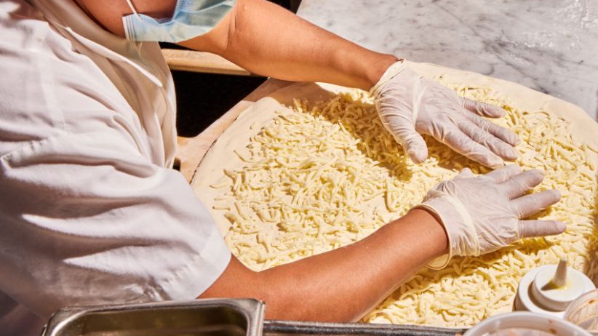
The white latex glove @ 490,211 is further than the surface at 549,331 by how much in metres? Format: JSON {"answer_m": 0.378}
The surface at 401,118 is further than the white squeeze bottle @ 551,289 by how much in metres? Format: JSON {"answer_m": 0.332}
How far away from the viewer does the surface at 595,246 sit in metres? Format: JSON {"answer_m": 1.127}
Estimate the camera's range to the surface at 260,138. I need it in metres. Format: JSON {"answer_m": 1.282}
